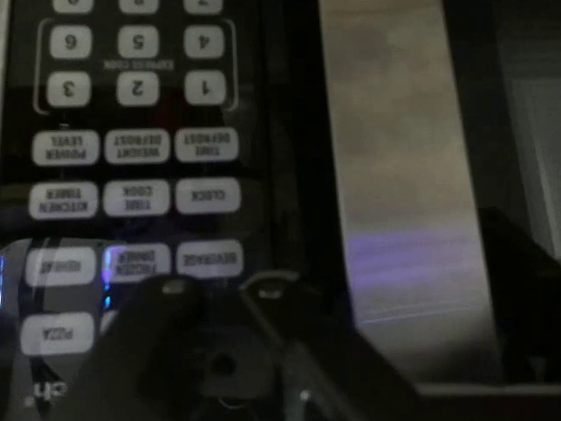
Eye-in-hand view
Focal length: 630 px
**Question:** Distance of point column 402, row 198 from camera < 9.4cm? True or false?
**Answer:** false

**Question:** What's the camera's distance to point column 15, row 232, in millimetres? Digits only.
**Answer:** 164

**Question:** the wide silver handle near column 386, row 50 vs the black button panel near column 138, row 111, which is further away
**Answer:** black button panel

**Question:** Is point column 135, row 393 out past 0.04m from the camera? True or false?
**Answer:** true

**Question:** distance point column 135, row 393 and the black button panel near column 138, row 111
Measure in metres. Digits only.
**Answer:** 0.100

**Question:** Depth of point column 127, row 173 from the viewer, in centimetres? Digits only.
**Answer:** 17.1

